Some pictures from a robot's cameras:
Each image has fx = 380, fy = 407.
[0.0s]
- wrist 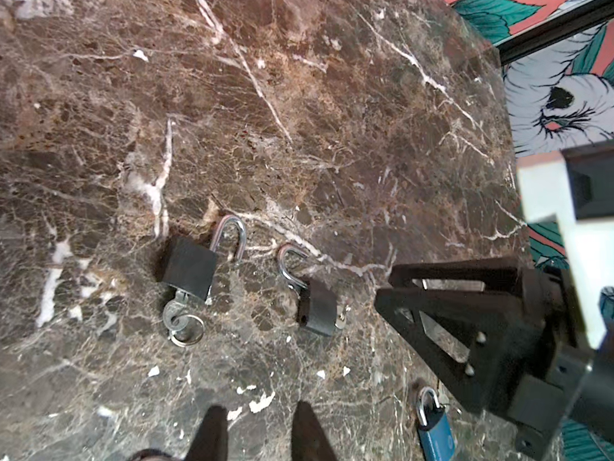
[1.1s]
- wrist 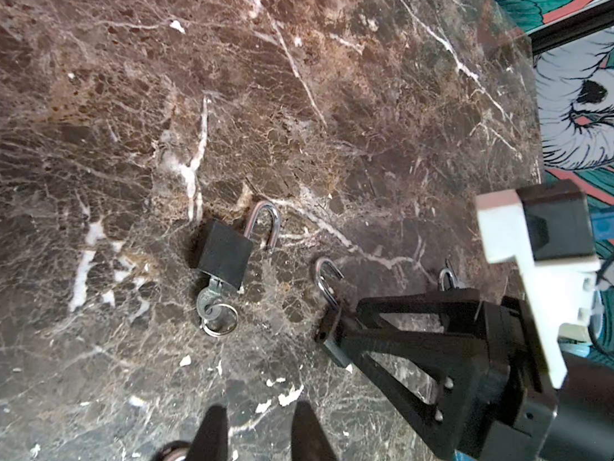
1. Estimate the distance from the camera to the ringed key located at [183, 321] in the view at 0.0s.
Maybe 210 mm.
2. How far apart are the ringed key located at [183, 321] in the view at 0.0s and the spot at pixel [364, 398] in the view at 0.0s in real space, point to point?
Close to 179 mm.
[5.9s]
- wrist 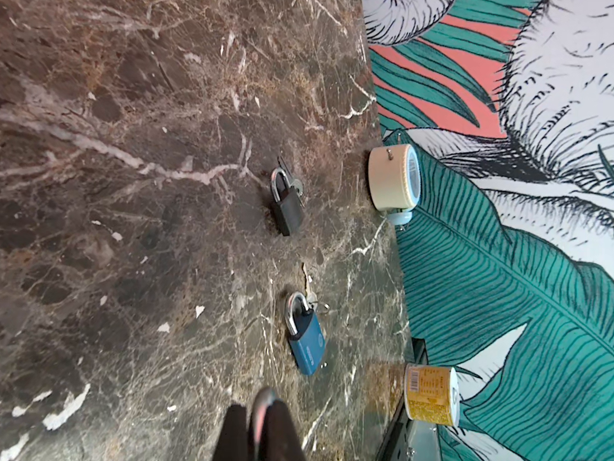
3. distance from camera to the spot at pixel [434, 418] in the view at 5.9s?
582 mm.
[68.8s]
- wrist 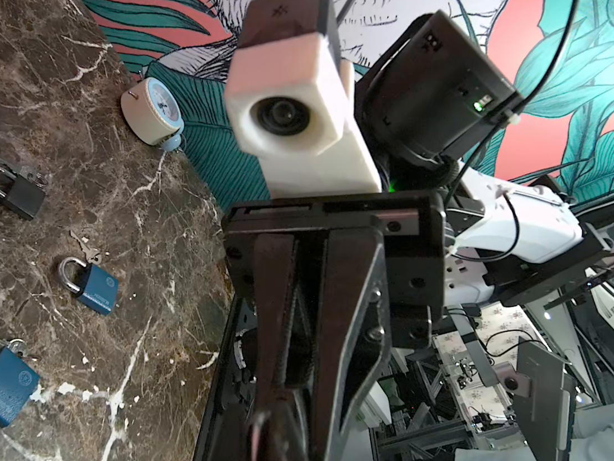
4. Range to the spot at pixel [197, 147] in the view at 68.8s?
Looks like 721 mm.
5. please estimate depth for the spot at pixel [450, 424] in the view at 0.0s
About 410 mm.
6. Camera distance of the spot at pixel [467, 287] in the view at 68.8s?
455 mm or so.
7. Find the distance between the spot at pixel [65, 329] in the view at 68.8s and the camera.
Roughly 310 mm from the viewpoint.
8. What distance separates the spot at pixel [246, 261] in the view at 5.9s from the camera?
The depth is 270 mm.
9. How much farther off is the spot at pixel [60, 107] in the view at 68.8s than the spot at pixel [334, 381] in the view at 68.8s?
The gap is 273 mm.
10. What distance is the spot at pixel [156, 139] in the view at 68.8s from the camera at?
It's roughly 539 mm from the lens.
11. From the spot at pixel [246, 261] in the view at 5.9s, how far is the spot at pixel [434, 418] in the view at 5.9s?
About 445 mm apart.
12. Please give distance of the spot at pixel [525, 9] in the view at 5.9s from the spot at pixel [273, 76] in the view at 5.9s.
Around 460 mm.
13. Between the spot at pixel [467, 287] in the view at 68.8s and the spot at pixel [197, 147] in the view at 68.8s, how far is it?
Around 522 mm.
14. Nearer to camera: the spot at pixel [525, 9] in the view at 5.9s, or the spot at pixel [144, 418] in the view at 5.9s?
The spot at pixel [144, 418] in the view at 5.9s is nearer.
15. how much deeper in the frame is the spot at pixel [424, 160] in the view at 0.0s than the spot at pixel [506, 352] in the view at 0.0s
by 238 mm
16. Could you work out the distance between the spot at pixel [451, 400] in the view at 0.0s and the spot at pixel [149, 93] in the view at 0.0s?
Roughly 396 mm in a straight line.
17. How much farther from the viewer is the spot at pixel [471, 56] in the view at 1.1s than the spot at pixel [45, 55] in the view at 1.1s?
Around 347 mm deeper.
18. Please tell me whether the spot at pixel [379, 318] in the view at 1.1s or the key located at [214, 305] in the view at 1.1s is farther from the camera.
I'd go with the spot at pixel [379, 318] in the view at 1.1s.
